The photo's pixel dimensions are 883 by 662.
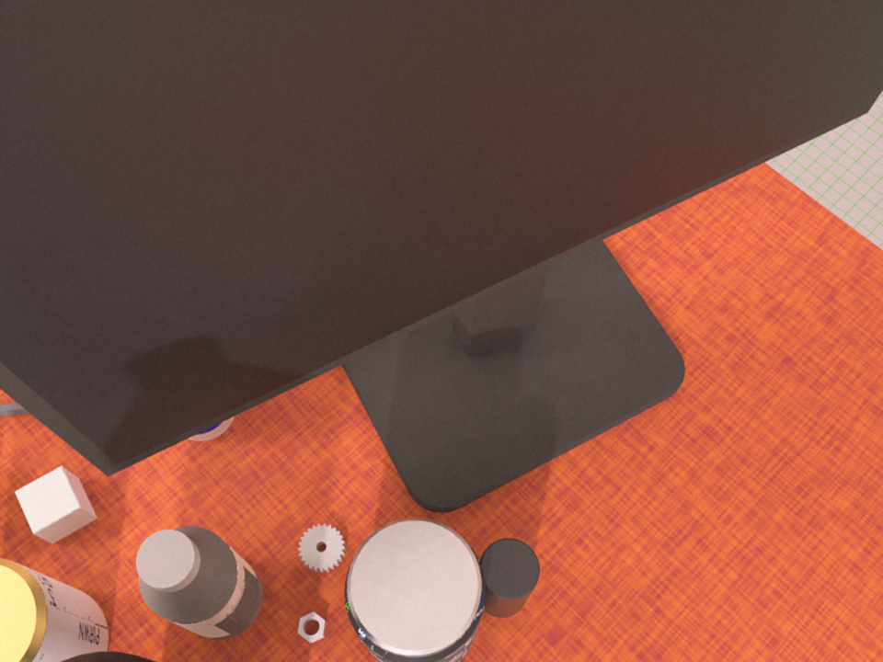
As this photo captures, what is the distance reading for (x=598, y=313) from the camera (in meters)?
0.676

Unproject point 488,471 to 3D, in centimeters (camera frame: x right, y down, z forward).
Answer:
(3.2, 9.5, 62.7)

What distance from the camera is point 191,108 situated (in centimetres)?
29.8

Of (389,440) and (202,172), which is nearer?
(202,172)

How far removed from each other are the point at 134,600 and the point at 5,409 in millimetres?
167

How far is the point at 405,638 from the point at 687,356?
31.9cm

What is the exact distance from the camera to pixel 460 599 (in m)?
0.471

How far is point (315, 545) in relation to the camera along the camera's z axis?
60.8 cm

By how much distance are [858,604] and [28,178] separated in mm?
557

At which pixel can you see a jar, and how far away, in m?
(415, 592), 0.472 m

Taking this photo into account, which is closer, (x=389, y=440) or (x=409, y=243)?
(x=409, y=243)

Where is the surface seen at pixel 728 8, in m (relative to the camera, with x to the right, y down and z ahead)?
(0.128, -0.143, 0.410)

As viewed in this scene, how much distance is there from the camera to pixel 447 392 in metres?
0.651

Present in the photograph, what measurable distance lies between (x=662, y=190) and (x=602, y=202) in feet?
0.168

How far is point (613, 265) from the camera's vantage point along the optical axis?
693 millimetres

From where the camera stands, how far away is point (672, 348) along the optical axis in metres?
0.665

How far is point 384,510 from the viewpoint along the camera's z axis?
62.6 centimetres

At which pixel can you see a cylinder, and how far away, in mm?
(509,576), 528 mm

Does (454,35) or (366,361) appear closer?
(454,35)
